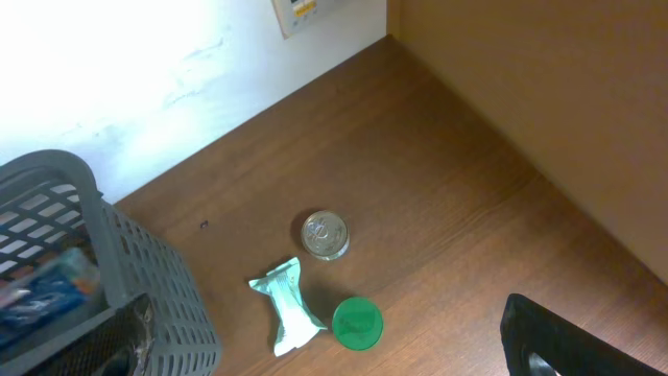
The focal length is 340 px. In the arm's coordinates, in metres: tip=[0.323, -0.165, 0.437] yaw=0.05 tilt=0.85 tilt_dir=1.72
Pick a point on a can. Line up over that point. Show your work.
Can: pixel (326, 234)
Spot straight below the gripper: (363, 331)
Offset right in the image ≈ -0.056 m
Offset up in the image ≈ 0.142 m
Image right, in the arm's axes = (cos(yaw), sin(yaw)) = (cos(0.05), sin(0.05)) = (0.999, 0.050)
Image up, in the arm's axes = (-sin(yaw), cos(yaw)) = (-0.050, 0.999)
Move = offset right * image right + offset up * image up = -0.056 * (0.999, 0.050) + 0.142 * (-0.050, 0.999) = (-0.063, 0.139) m
New position = tip + move = (0.323, -0.165) + (-0.063, 0.139) = (0.260, -0.026) m
Distance to move = sqrt((-0.063)^2 + 0.139^2) = 0.153 m
Lined up before the move (within 0.02 m)? 0.153 >= 0.02, so no
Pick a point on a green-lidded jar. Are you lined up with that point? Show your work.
Green-lidded jar: pixel (358, 318)
Spot straight below the gripper: (363, 331)
Offset right in the image ≈ -0.006 m
Offset up in the image ≈ 0.015 m
Image right, in the arm's axes = (cos(yaw), sin(yaw)) = (cos(0.05), sin(0.05)) = (0.999, 0.050)
Image up, in the arm's axes = (-sin(yaw), cos(yaw)) = (-0.050, 0.999)
Move = offset right * image right + offset up * image up = -0.006 * (0.999, 0.050) + 0.015 * (-0.050, 0.999) = (-0.007, 0.015) m
New position = tip + move = (0.323, -0.165) + (-0.007, 0.015) = (0.316, -0.150) m
Distance to move = sqrt((-0.007)^2 + 0.015^2) = 0.017 m
Lined up (within 0.02 m)? 0.017 < 0.02, so yes
